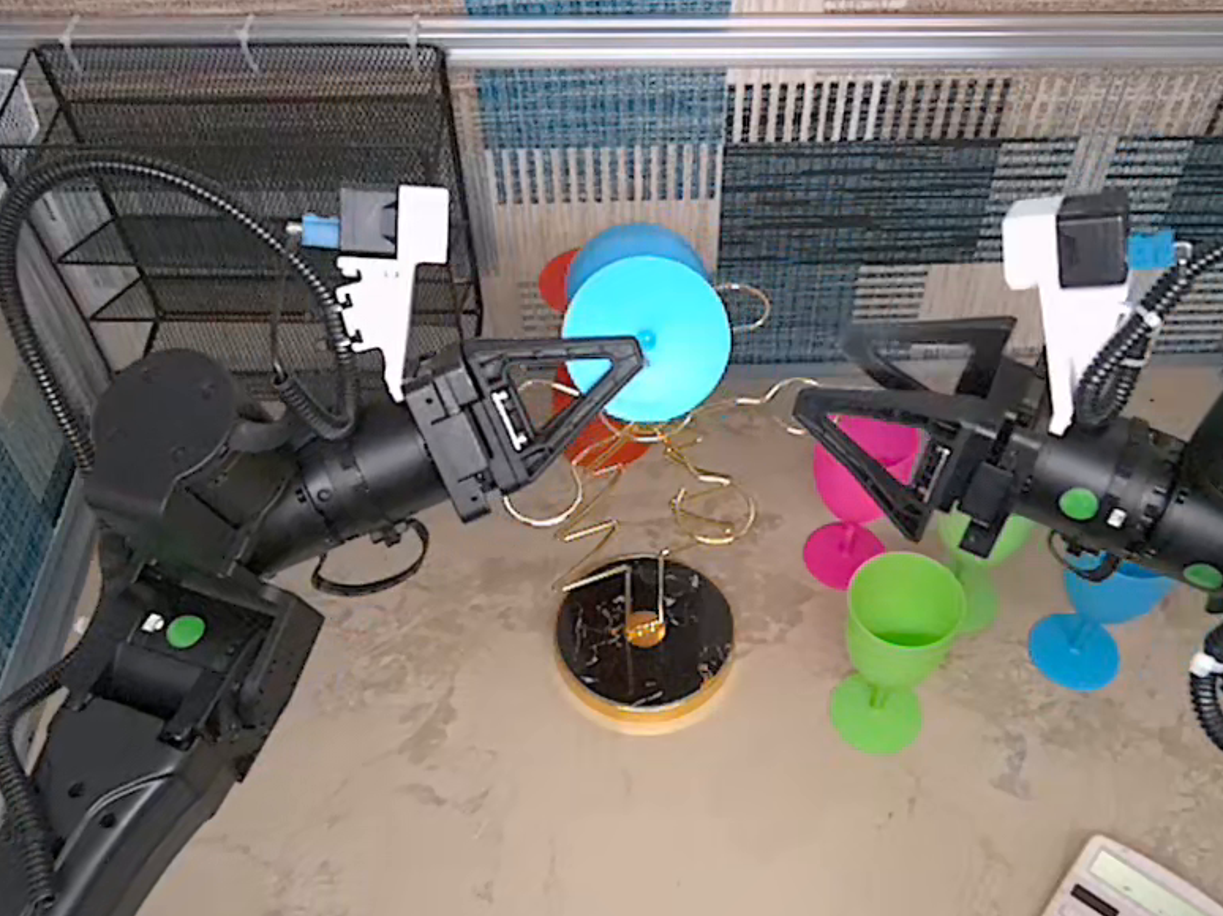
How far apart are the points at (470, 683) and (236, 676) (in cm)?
53.4
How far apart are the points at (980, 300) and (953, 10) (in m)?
0.33
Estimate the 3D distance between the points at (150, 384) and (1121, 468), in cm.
38.9
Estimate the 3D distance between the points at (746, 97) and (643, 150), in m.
0.10
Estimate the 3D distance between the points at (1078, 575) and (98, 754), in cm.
42.3
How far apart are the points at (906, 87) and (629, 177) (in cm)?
25.4
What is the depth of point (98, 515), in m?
0.44
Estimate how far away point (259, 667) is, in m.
0.49
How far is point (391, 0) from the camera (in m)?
0.95
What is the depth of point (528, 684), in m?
1.01
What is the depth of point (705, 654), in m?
0.99
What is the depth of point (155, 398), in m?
0.45
